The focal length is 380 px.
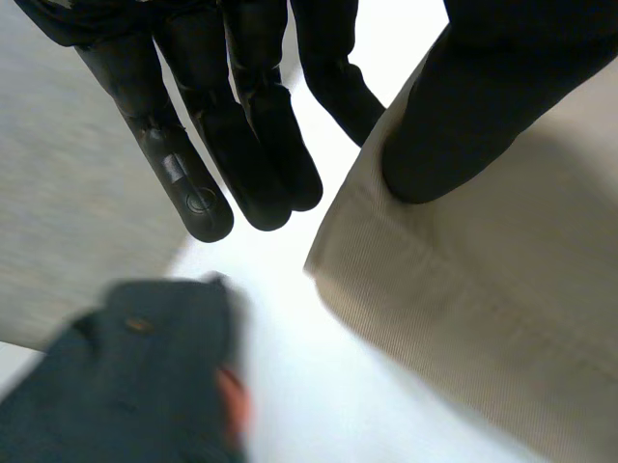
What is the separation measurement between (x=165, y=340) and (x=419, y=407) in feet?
0.654

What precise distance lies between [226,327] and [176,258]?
351 mm

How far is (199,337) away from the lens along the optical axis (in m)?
0.327

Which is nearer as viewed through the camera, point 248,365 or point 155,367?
point 155,367

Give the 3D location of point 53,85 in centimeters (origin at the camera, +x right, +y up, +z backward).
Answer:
(-35.7, 20.8, -52.2)

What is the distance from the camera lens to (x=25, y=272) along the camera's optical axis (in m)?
0.579

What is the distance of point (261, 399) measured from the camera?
335mm

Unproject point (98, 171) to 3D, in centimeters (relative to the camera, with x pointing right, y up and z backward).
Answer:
(-32.5, 9.8, -58.0)

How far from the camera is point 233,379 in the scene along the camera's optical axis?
357 millimetres

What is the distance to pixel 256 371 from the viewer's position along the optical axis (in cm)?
35.9

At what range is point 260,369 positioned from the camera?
356 millimetres

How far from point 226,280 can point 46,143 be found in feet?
1.089

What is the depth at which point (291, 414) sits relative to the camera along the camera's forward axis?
0.301m

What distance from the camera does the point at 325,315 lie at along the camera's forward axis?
0.326 meters

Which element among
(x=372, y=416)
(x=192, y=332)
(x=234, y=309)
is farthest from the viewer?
(x=234, y=309)

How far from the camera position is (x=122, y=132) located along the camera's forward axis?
1.896 feet

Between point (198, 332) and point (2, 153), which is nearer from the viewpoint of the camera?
point (198, 332)

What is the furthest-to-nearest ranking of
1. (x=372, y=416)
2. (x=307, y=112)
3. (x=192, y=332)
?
(x=307, y=112) → (x=192, y=332) → (x=372, y=416)

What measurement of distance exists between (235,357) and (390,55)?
1.282 feet

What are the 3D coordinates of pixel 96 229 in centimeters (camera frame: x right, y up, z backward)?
(-34.3, 0.9, -60.4)

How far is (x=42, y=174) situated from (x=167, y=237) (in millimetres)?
203

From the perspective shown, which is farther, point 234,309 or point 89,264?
point 89,264

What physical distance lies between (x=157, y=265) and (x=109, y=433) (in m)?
0.445
